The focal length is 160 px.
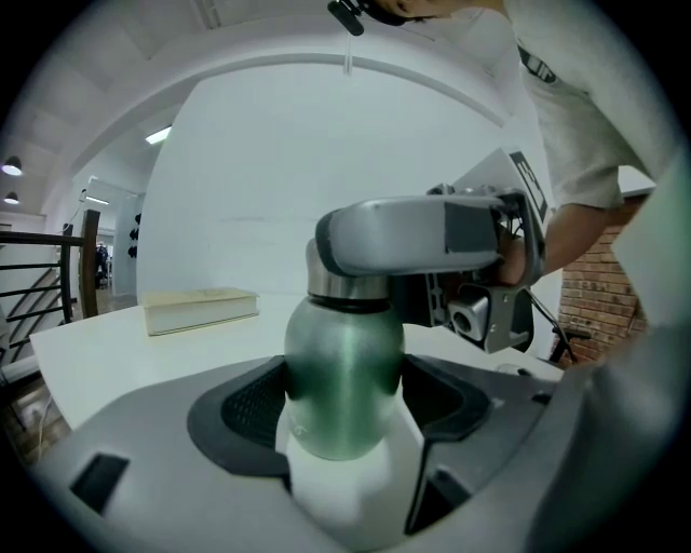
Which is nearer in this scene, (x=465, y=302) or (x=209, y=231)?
(x=465, y=302)

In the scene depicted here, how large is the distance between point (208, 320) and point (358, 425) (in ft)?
1.02

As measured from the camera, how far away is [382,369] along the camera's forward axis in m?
0.07

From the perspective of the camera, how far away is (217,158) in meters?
0.54

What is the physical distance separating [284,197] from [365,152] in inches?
15.89

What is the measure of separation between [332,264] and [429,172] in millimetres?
876

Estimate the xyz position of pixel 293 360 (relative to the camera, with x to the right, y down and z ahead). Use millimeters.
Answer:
(-24, 39, 71)

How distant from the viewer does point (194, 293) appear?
277 mm

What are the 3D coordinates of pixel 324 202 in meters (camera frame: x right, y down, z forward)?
(-0.077, -0.296, 0.608)

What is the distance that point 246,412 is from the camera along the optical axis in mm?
46

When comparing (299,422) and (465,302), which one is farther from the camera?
(465,302)

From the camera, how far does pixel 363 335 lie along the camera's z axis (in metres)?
0.06

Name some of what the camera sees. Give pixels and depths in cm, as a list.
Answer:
- round steel lid (347, 285): 6.6 cm

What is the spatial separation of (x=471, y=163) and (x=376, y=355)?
1171 millimetres

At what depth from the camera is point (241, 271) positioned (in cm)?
58.6

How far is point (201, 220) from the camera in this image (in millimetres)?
551

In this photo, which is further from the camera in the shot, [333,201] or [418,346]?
[333,201]

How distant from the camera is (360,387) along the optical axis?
2.45 inches
